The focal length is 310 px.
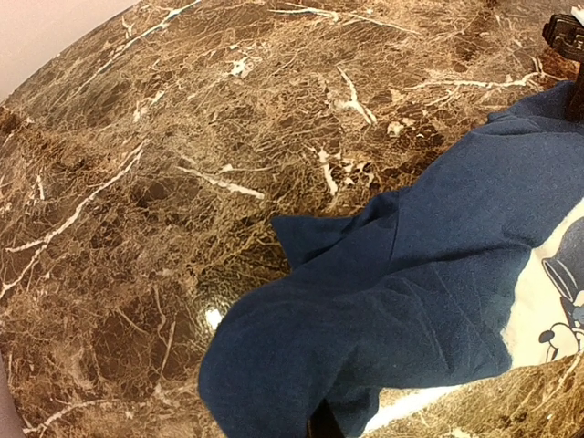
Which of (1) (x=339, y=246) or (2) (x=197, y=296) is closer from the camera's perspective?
(1) (x=339, y=246)

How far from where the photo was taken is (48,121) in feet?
1.03

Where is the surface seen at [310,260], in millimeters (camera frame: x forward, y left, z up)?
(203, -17, -26)

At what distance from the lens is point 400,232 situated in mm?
196

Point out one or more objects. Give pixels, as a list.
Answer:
- cloth [411, 275]

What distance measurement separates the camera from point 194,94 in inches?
11.09

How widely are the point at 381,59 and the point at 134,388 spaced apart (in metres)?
0.37

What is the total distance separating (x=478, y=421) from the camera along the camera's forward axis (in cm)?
17.3

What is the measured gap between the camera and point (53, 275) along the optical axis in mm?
254

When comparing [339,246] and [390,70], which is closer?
[339,246]

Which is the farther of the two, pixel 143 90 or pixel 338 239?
pixel 143 90

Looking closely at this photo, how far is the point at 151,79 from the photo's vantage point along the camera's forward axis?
0.30m

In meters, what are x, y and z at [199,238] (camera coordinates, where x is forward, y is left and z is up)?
(0.242, 0.067, -0.014)

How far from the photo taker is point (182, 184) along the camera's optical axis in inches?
10.10

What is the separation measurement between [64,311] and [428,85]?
0.41 meters

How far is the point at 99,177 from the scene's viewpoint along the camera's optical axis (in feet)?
0.90

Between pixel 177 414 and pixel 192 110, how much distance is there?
0.868ft

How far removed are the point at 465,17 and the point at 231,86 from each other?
0.936 ft
